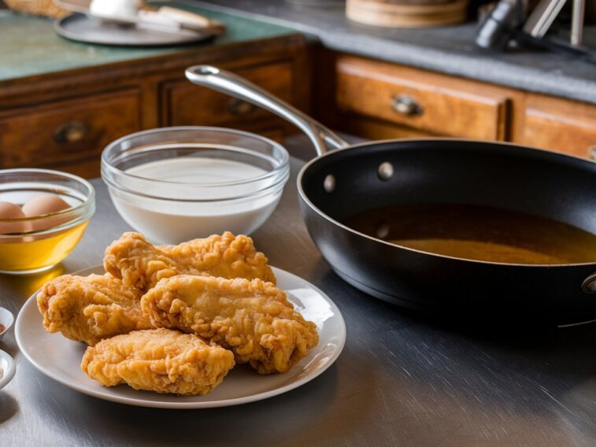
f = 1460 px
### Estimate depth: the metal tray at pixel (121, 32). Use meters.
2.30 m

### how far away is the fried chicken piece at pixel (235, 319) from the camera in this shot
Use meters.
1.07 m

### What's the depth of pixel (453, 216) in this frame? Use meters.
1.32 m

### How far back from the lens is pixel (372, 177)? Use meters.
1.34 m

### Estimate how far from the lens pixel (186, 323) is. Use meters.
1.07 m

